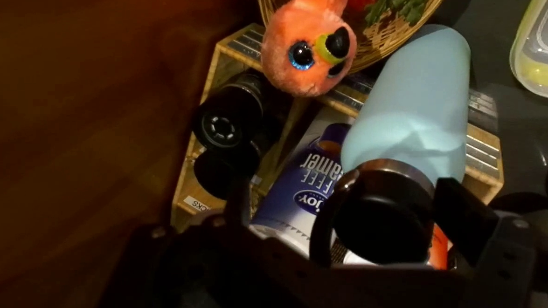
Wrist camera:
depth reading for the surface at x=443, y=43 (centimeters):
29.4
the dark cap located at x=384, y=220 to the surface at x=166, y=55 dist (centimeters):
23.4
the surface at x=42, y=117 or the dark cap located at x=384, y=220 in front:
dark cap located at x=384, y=220
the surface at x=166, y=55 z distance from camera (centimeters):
29.7
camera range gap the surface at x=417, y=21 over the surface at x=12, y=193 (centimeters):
7.1
